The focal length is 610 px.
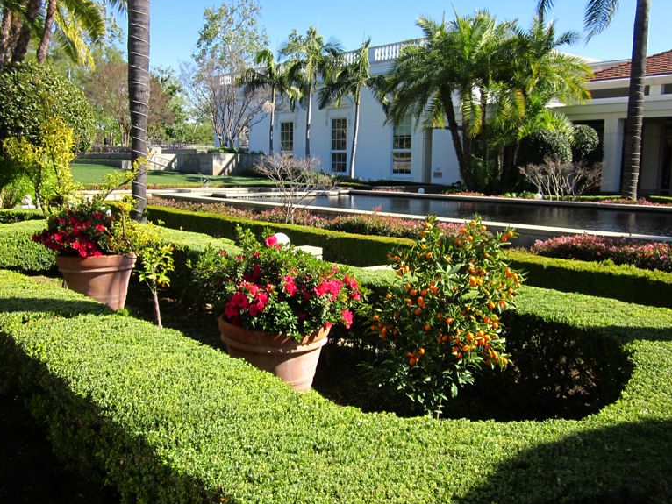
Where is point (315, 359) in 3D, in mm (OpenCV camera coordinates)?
(-146, 761, 4253)

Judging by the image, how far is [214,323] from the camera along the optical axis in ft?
21.1

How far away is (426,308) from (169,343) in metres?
1.58

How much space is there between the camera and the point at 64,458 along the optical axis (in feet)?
10.4

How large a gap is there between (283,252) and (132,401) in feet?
5.78

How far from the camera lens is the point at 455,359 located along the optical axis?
3863 millimetres

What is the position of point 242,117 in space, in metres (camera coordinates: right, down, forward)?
(-6.14, -8.80, 39.65)

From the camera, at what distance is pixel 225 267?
168 inches

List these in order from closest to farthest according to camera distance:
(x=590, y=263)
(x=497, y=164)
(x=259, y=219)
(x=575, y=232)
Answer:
1. (x=590, y=263)
2. (x=575, y=232)
3. (x=259, y=219)
4. (x=497, y=164)

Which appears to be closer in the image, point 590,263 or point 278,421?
point 278,421

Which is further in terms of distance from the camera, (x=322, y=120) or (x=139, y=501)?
(x=322, y=120)

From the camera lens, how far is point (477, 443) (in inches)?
94.9

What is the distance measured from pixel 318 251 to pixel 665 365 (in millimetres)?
4974

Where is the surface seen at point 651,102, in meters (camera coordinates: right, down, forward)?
(10.61, -5.02, 20.79)

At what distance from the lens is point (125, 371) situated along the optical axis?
298cm

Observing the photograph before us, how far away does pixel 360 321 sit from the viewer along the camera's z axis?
16.3 feet

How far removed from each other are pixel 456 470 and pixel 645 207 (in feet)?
48.9

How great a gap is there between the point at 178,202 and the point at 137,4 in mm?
8576

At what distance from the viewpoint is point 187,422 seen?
241 cm

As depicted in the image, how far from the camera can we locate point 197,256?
6.90 meters

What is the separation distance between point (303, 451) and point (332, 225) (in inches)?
328

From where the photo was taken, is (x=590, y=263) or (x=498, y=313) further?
(x=590, y=263)

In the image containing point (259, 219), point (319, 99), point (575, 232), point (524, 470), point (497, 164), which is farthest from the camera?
point (319, 99)
